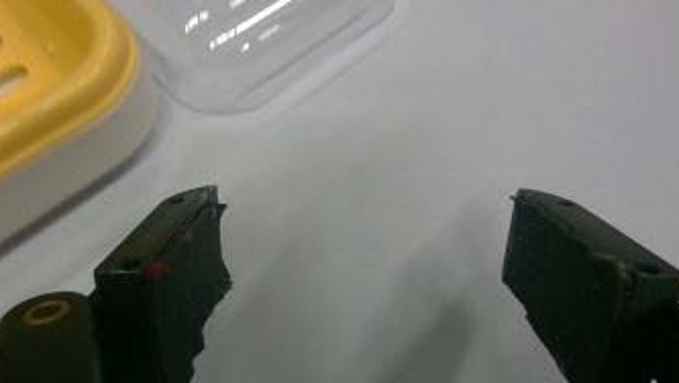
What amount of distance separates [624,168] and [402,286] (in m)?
0.081

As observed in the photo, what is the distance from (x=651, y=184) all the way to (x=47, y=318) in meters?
0.158

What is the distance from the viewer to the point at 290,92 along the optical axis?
0.479ft

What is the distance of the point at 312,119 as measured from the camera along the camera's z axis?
5.58 inches

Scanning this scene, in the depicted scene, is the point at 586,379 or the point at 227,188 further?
the point at 227,188

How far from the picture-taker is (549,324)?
0.083m

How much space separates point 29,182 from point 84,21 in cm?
4.7

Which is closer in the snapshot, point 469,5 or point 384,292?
point 384,292

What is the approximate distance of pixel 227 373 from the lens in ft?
0.353

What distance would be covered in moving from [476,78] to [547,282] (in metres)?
0.089

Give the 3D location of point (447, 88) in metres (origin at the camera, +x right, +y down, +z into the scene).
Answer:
(0.036, -0.034, 0.150)

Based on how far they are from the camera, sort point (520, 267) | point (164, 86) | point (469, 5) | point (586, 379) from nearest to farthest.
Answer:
point (586, 379)
point (520, 267)
point (164, 86)
point (469, 5)

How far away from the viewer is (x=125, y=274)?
6.5 centimetres

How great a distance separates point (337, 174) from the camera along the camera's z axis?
133 millimetres

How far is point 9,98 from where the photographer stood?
13.8 cm

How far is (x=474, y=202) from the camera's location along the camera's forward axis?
0.130m

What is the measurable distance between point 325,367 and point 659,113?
136 mm

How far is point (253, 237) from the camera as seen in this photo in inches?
4.82

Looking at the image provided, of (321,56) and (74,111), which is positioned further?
(321,56)

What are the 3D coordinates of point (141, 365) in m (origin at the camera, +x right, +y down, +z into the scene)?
(-0.031, 0.027, 0.067)

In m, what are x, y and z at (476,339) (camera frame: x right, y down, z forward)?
(0.035, 0.038, 0.115)

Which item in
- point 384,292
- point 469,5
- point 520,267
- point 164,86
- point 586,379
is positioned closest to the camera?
point 586,379

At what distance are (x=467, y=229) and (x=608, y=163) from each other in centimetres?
5.3
